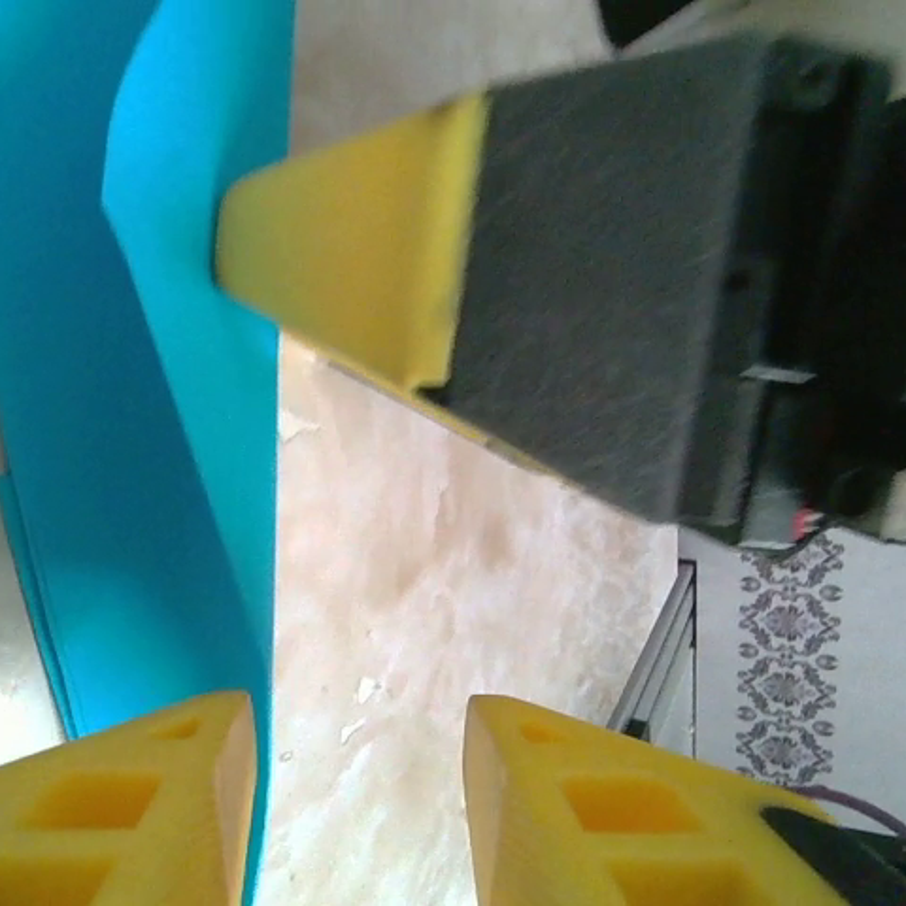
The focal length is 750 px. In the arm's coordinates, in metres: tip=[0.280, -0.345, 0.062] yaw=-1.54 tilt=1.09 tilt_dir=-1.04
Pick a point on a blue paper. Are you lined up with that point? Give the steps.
Blue paper: pixel (29, 178)
Going straight down, the gripper lands at: (152, 681)
Offset right in the picture ≈ -0.021 m
Offset up in the picture ≈ 0.070 m
Picture right, in the arm's axes = (cos(yaw), sin(yaw)) = (cos(-1.54), sin(-1.54)) = (0.031, -1.000)
Picture up, in the arm's axes = (-sin(yaw), cos(yaw)) = (1.000, 0.031)
Move = offset right × picture right + offset up × picture up = -0.021 × (0.031, -1.000) + 0.070 × (1.000, 0.031) = (0.069, 0.023) m
Goal = tip + move = (0.280, -0.345) + (0.069, 0.023) = (0.349, -0.322) m
Distance to move = √(0.069² + 0.023²) = 0.073 m
Lined up (within 0.02 m)? 0.073 ≥ 0.02, so no
